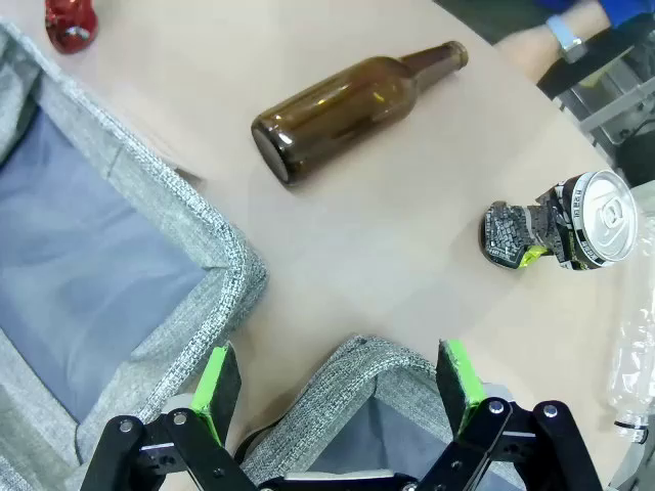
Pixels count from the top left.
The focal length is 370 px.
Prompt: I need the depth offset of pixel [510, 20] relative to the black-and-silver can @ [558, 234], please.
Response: around 5.5 inches

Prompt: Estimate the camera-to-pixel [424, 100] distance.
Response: around 11.7 inches

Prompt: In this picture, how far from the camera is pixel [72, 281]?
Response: around 8.8 inches

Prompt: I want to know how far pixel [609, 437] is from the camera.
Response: around 11.3 inches

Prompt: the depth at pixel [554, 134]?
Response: around 12.6 inches

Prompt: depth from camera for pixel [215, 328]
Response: around 5.7 inches

